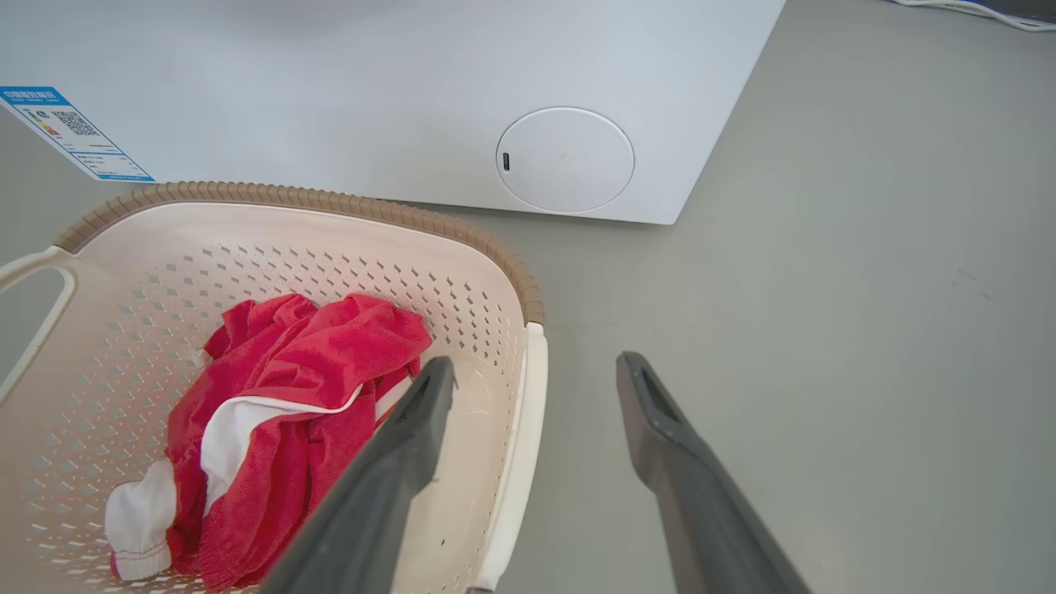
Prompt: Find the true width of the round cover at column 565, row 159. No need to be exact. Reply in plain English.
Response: The true width of the round cover at column 565, row 159 is 100 millimeters.

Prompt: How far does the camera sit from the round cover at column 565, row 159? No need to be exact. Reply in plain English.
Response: The z-distance from the camera to the round cover at column 565, row 159 is 289 millimeters.

